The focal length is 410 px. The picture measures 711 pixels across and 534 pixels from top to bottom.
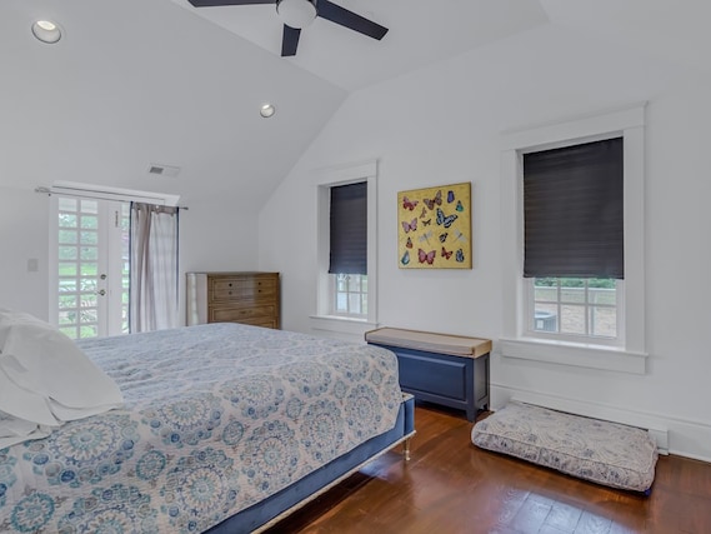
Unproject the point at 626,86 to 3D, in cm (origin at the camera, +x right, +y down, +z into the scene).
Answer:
(177, -118, 261)

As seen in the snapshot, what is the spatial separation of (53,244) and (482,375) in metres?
4.01

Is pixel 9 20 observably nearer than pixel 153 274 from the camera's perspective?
Yes

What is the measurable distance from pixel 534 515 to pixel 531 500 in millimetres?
127

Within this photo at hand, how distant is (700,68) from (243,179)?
13.2 feet

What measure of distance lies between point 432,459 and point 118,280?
3610 mm

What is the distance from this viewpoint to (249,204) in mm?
5066

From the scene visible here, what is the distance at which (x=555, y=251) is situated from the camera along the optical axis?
2.98 meters

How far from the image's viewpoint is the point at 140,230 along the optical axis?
14.2ft

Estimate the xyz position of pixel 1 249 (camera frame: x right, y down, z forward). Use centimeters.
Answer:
(-295, -15, 350)

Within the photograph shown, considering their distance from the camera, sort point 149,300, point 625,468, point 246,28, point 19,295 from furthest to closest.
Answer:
point 149,300, point 19,295, point 246,28, point 625,468

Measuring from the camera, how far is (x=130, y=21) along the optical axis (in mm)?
2701

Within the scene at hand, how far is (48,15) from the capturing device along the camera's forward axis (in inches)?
98.4

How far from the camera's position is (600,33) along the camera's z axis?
8.44ft

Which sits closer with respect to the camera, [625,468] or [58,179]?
[625,468]

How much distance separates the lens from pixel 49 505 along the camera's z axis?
1157 mm

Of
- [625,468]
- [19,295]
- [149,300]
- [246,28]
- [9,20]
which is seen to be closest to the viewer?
[625,468]

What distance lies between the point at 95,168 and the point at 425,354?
3313 millimetres

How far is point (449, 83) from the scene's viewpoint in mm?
3450

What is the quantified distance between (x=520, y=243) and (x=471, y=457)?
5.23ft

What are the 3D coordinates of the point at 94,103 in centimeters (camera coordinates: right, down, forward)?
(-196, -123, 313)

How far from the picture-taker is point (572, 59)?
280cm

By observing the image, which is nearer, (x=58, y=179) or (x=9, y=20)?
(x=9, y=20)
